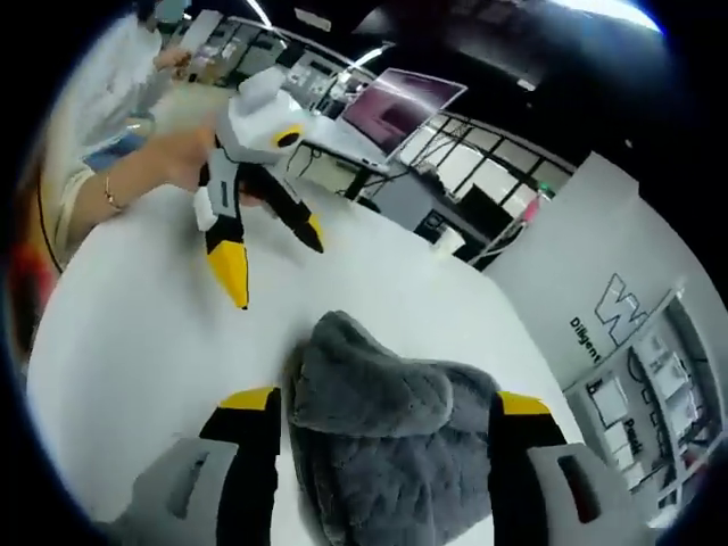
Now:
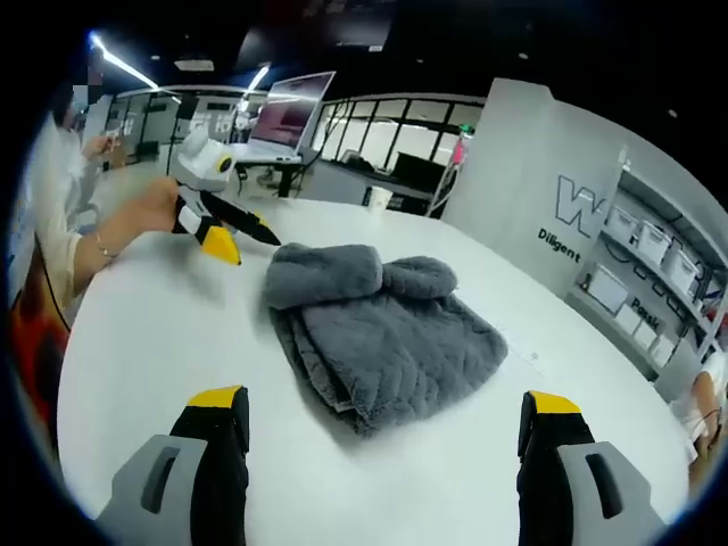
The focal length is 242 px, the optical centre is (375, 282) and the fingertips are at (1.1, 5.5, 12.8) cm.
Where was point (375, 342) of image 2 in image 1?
[408, 507]
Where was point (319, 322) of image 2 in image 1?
[348, 463]
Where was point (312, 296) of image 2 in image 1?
[351, 431]
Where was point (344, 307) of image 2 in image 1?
[383, 445]
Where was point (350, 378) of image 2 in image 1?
[361, 527]
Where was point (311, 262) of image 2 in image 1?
[367, 385]
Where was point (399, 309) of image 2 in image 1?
[439, 447]
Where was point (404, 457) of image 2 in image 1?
out of view
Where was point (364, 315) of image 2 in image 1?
[402, 458]
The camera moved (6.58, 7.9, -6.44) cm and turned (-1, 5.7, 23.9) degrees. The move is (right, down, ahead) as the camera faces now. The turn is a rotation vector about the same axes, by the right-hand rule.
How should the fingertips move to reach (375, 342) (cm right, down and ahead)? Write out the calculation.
Match in image 1: (408, 507)
Lens distortion: too large to triangulate
Estimated depth: about 19.4 cm
Right of the camera = (x - centre x) * depth / focal length = (375 - 375) * 19.4 / 242 = 0.0 cm
Down from the camera = (y - centre y) * depth / focal length = (342 - 282) * 19.4 / 242 = 4.8 cm
Offset = (right, down, depth) - fingertips = (0.0, 4.8, 19.4) - (1.1, 5.5, 12.8) = (-1.1, -0.7, 6.6) cm
Between the fingers? no
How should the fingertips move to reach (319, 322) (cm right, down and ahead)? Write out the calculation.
Match in image 1: (348, 463)
Lens distortion: too large to triangulate
Estimated depth: about 20.1 cm
Right of the camera: about -4.9 cm
Down from the camera: about 3.4 cm
Offset = (right, down, depth) - fingertips = (-4.9, 3.4, 20.1) - (1.1, 5.5, 12.8) = (-6.0, -2.1, 7.3) cm
Between the fingers? no
